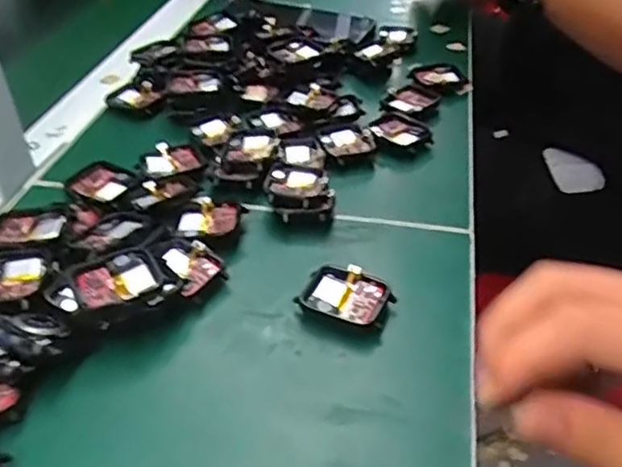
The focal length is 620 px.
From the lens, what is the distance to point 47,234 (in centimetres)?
35.9

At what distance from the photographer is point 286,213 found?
14.96 inches

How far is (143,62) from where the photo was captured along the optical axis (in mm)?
528

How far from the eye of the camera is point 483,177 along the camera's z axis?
0.81 metres

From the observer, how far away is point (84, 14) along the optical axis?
1.58 m

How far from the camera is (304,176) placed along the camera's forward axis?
40.9cm

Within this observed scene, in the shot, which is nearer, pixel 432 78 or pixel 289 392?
pixel 289 392

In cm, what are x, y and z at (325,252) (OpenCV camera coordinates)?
(0.8, 1.1, 37.2)

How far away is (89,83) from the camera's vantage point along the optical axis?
0.56m

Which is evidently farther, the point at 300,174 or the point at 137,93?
the point at 137,93

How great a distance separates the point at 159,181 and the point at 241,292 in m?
0.12

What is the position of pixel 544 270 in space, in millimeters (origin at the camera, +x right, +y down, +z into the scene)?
(88, 14, 237)

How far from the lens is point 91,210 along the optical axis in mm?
384

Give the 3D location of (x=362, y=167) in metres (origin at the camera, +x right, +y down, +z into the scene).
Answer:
(0.037, -0.047, 0.443)

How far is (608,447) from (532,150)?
585mm

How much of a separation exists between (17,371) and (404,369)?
0.18m

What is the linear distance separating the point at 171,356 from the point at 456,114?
312 millimetres

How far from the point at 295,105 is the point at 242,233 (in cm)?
14.1

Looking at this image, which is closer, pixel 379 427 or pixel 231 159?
pixel 379 427

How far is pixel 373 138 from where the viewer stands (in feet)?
1.49

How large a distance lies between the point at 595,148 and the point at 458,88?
0.26 m

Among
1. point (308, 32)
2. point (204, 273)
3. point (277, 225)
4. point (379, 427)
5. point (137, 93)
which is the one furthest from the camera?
point (308, 32)

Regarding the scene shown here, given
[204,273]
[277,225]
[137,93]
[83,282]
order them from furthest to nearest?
[137,93], [277,225], [204,273], [83,282]
